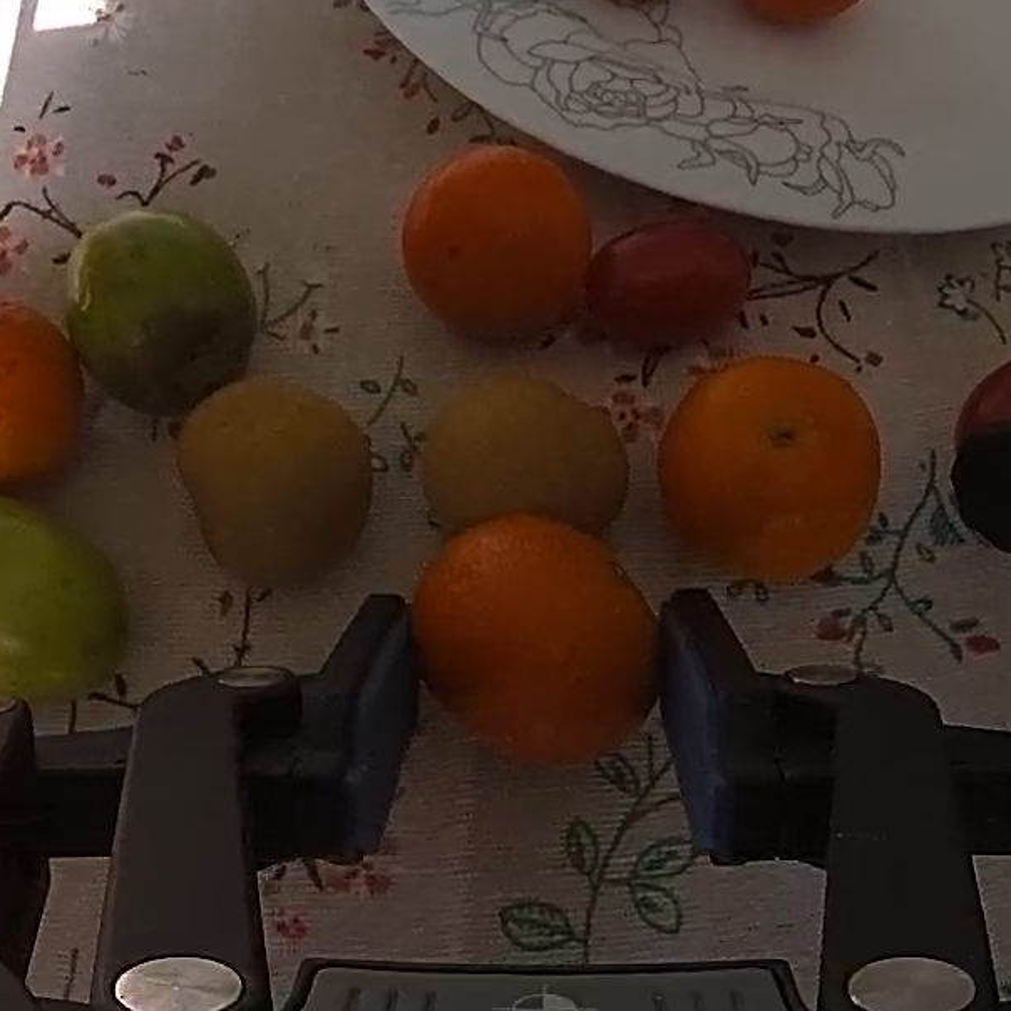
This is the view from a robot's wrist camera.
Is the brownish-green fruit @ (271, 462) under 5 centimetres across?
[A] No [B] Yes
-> B
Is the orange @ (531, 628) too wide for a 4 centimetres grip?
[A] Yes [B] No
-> B
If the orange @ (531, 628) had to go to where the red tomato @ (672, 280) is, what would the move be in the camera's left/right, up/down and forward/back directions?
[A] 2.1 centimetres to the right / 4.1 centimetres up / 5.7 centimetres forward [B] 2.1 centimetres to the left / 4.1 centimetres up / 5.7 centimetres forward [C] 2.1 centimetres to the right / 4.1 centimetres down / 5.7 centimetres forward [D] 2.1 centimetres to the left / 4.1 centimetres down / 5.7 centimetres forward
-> A
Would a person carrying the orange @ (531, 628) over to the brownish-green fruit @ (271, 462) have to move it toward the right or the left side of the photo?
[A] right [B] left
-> B
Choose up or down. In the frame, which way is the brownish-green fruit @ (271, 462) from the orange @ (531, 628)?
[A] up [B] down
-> A
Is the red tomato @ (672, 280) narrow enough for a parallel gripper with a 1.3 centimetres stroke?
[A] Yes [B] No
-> B
